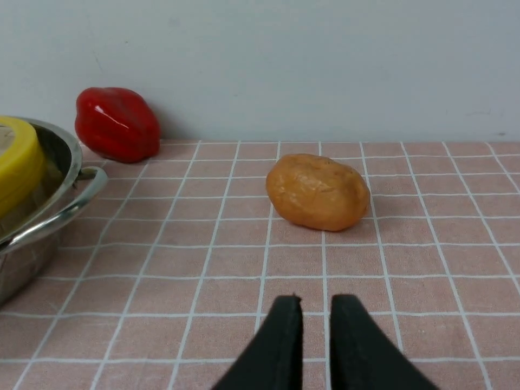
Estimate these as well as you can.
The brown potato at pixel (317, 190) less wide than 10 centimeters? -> yep
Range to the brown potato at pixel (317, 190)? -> Around 36.4 centimeters.
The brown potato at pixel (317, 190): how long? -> Maybe 8.4 centimeters.
